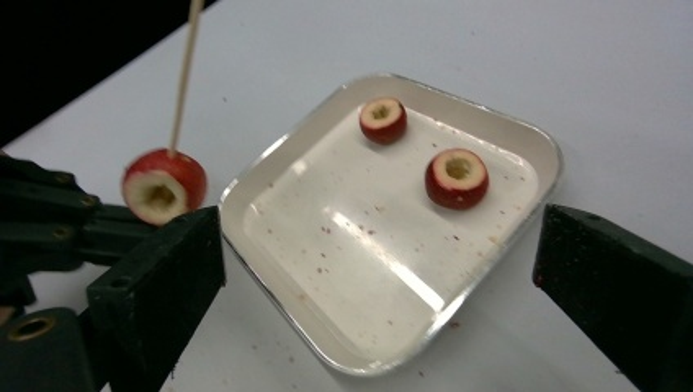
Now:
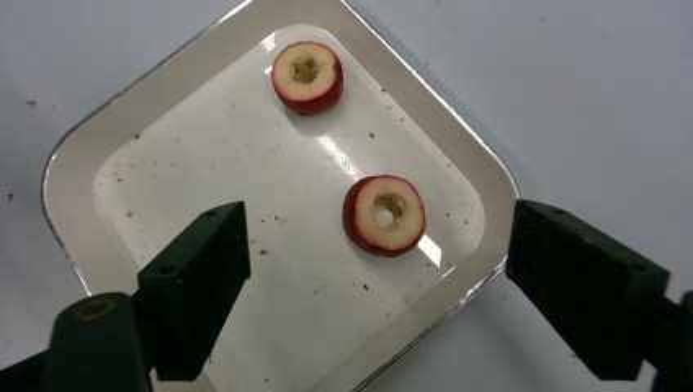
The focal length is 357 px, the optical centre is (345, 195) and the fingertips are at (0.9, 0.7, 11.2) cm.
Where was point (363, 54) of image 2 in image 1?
[417, 103]
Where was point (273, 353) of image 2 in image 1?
[391, 301]
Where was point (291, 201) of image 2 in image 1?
[385, 196]
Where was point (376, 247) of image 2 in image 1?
[455, 190]
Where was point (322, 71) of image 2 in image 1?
[392, 110]
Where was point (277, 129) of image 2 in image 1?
[366, 158]
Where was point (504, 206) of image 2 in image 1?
[545, 155]
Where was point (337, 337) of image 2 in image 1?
[441, 278]
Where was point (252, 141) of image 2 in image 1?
[351, 168]
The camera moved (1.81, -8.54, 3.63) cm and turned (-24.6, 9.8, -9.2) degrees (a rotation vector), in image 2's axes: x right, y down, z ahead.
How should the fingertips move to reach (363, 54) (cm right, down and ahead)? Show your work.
Match in image 1: (417, 103)
Lens distortion: small
With the camera's turn undone = (417, 103) rotated by (24.6, -9.8, 9.2) degrees = (394, -77)
Parallax in y = -77 − 54 = -131 px
Pixels from centre = -77 − 195 = -272 px
Depth = (focal length × move down − pixels from centre × move ahead) / parallax = (357 × (-8.54) − (-272) × 3.63) / (-131) = (-3048.78 − (-987.36)) / (-131) = -2061.42 / (-131) = 15.7 cm
Right of the camera = (x − centre x) × depth / focal length = (363 − 345) × 15.7 / 357 = 0.8 cm
Down from the camera = (y − centre y) × depth / focal length = (54 − 195) × 15.7 / 357 = -6.2 cm
Offset = (right, down, depth) − fingertips = (0.8, -6.2, 15.7) − (0.9, 0.7, 11.2) = (-0.1, -6.9, 4.5) cm
Is that point where the fingertips would close? no
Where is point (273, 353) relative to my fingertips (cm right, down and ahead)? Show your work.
Match in image 1: (391, 301)
Lens distortion: small
With the camera's turn undone = (391, 301) rotated by (24.6, -9.8, 9.2) degrees = (324, 145)
Parallax in y = 145 − 353 = -208 px
Pixels from centre = 145 − 195 = -50 px
Depth = (focal length × move down − pixels from centre × move ahead) / parallax = (357 × (-8.54) − (-50) × 3.63) / (-208) = (-3048.78 − (-181.5)) / (-208) = -2867.28 / (-208) = 13.8 cm
Right of the camera = (x − centre x) × depth / focal length = (273 − 345) × 13.8 / 357 = -2.8 cm
Down from the camera = (y − centre y) × depth / focal length = (353 − 195) × 13.8 / 357 = 6.1 cm
Offset = (right, down, depth) − fingertips = (-2.8, 6.1, 13.8) − (0.9, 0.7, 11.2) = (-3.7, 5.4, 2.6) cm
Is that point where the fingertips would close? no
